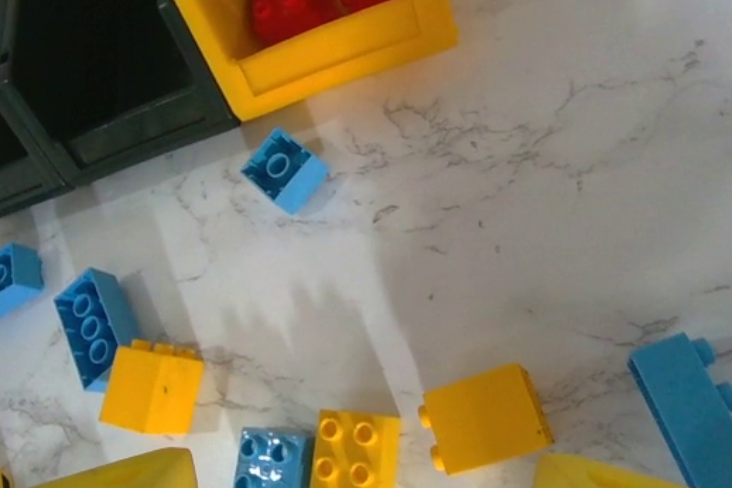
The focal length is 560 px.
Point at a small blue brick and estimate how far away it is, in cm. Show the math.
Pixel: (270, 467)
Opposite edges: (236, 464), (310, 471)
Span in pixels = sqrt((310 - 236)^2 + (471 - 464)^2) = 74 px
Actual span: about 3.4 cm
Distance from the camera = focal length * actual span / span in pixels = 560 * 3.4 / 74 = 25.7 cm
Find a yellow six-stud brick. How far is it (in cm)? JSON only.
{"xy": [355, 471], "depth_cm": 22.8}
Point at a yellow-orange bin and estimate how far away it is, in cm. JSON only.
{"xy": [334, 57], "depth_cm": 27.0}
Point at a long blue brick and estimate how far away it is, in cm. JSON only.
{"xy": [708, 417], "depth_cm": 17.7}
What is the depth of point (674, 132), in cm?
23.4
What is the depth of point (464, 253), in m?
0.256
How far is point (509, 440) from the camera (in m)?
0.198
